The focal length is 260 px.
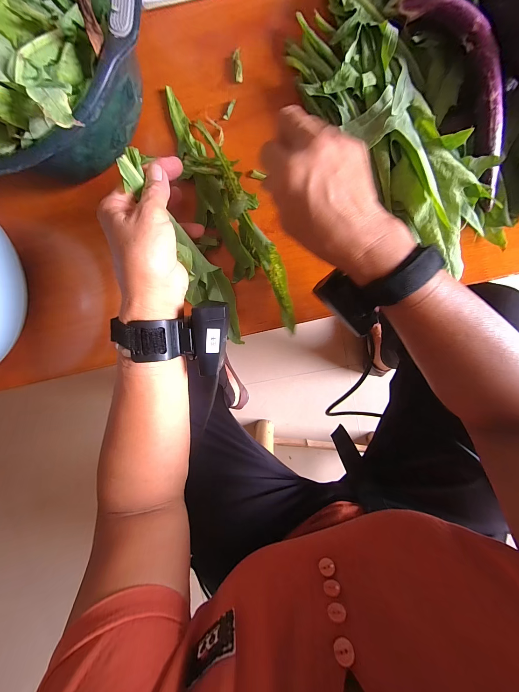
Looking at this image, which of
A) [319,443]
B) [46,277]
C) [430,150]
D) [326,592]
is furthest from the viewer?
[319,443]

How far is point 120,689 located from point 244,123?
1.604ft

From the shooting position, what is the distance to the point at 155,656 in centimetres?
16.9

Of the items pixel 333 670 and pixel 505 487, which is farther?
pixel 505 487

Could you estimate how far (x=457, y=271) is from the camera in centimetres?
27.1

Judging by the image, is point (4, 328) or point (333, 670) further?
point (4, 328)

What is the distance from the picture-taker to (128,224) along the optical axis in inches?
8.10

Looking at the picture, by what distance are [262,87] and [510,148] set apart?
273mm

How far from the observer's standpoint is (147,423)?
0.793 ft

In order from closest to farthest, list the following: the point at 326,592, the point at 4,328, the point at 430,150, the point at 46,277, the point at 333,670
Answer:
the point at 333,670 < the point at 326,592 < the point at 430,150 < the point at 4,328 < the point at 46,277

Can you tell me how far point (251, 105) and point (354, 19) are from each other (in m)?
0.123

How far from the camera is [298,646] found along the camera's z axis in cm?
17.2

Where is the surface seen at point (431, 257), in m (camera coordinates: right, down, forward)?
(0.135, -0.069, 0.206)

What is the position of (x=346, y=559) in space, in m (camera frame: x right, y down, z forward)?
(0.070, 0.174, 0.214)

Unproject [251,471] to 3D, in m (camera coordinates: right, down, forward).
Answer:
(-0.010, 0.167, 0.348)

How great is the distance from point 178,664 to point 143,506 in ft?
0.372

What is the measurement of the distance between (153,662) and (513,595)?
0.731 ft

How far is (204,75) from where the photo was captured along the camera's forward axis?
1.007 feet

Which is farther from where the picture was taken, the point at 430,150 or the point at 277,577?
the point at 430,150

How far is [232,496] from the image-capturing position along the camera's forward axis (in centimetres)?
34.1

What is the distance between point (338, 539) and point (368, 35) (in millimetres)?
488

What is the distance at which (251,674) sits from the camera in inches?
6.34

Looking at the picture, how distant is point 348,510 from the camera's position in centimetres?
33.2
